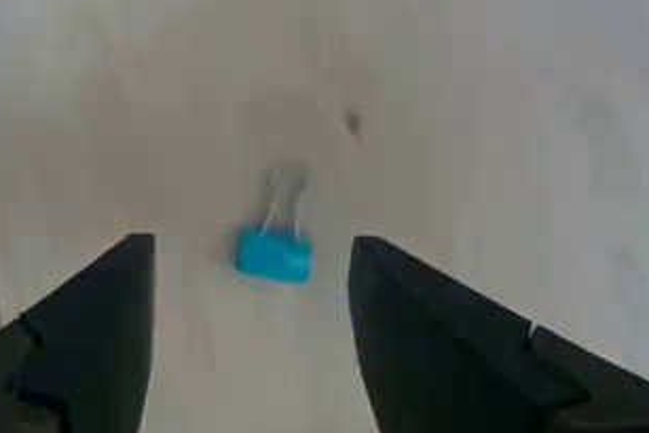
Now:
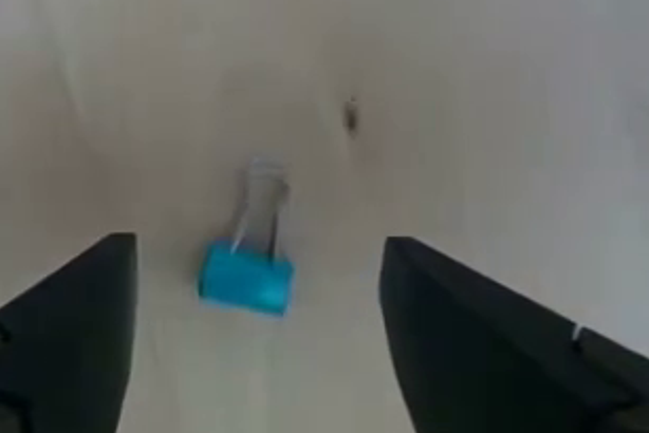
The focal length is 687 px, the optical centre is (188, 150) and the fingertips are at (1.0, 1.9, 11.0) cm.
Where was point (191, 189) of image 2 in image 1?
[223, 186]
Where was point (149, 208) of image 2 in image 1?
[188, 201]
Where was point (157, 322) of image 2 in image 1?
[199, 294]
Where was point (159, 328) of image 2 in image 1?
[201, 299]
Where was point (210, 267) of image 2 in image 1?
[244, 247]
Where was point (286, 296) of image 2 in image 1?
[307, 270]
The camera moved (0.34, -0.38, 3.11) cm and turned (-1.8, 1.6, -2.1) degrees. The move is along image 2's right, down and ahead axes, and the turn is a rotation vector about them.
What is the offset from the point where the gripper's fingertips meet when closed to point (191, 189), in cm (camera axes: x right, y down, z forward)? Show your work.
In image 1: (223, 186)
Lens distortion: small
With the camera's turn undone = (223, 186) rotated by (1.8, -1.6, 2.1) degrees = (203, 165)
Disparity in y = 165 − 189 = -24 px
Pixels from centre = 165 − 150 = 15 px
Depth = (focal length × move down − pixels from centre × move ahead) / disparity = (687 × (-0.38) − 15 × 3.11) / (-24) = (-261.06 − 46.65) / (-24) = -307.71 / (-24) = 12.8 cm
Right of the camera = (x − centre x) × depth / focal length = (191 − 188) × 12.8 / 687 = 0.1 cm
Down from the camera = (y − centre y) × depth / focal length = (189 − 150) × 12.8 / 687 = 0.7 cm
Offset = (right, down, depth) − fingertips = (0.1, 0.7, 12.8) − (1.0, 1.9, 11.0) = (-0.9, -1.2, 1.8) cm
If I closed now, would that point be between the fingertips? no
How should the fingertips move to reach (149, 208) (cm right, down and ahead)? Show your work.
In image 1: (188, 201)
Lens distortion: small
With the camera's turn undone = (188, 201) rotated by (1.8, -1.6, 2.1) degrees = (167, 179)
Disparity in y = 179 − 208 = -29 px
Pixels from centre = 179 − 150 = 29 px
Depth = (focal length × move down − pixels from centre × move ahead) / disparity = (687 × (-0.38) − 29 × 3.11) / (-29) = (-261.06 − 90.19) / (-29) = -351.25 / (-29) = 12.1 cm
Right of the camera = (x − centre x) × depth / focal length = (149 − 188) × 12.1 / 687 = -0.7 cm
Down from the camera = (y − centre y) × depth / focal length = (208 − 150) × 12.1 / 687 = 1.0 cm
Offset = (right, down, depth) − fingertips = (-0.7, 1.0, 12.1) − (1.0, 1.9, 11.0) = (-1.7, -0.9, 1.1) cm
If I closed now, would that point be between the fingertips? maybe
